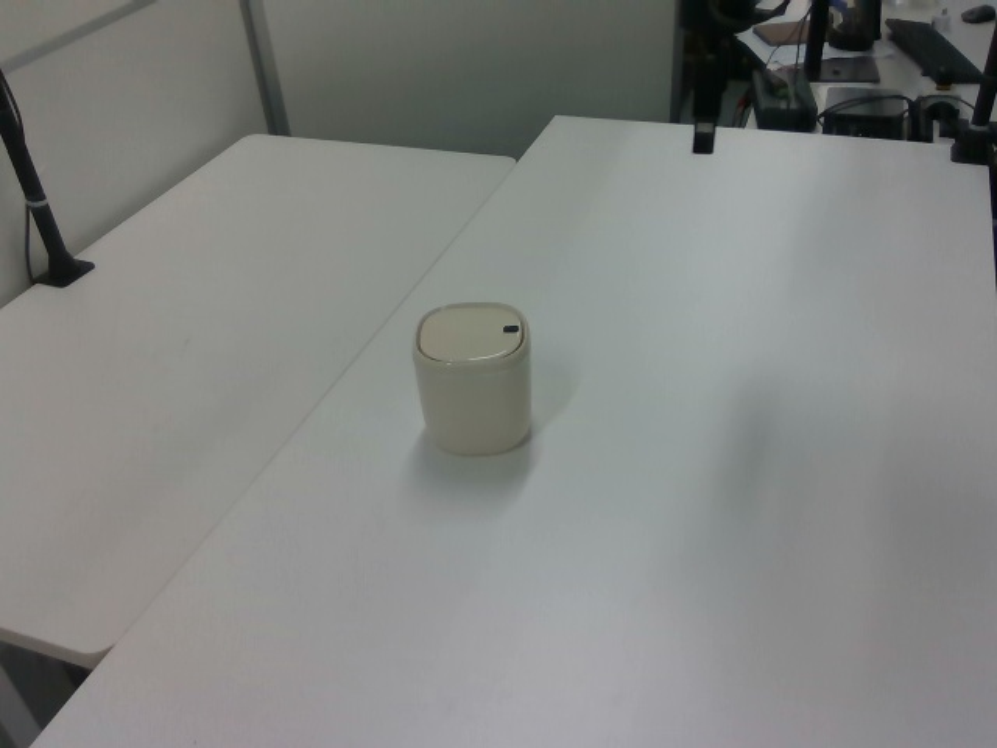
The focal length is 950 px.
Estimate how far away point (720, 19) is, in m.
0.91
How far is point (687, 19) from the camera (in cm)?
92.8
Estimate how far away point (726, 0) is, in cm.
90.2
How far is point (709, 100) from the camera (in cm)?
103.9
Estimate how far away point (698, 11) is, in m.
0.92
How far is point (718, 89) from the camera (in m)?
0.92
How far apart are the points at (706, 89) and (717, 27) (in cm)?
6.0
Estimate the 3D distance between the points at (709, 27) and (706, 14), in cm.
1.2
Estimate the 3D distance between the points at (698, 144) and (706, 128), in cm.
1.7
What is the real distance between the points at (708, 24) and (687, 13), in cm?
2.4
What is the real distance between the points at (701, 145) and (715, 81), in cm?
7.2
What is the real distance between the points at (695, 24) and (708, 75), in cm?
5.5
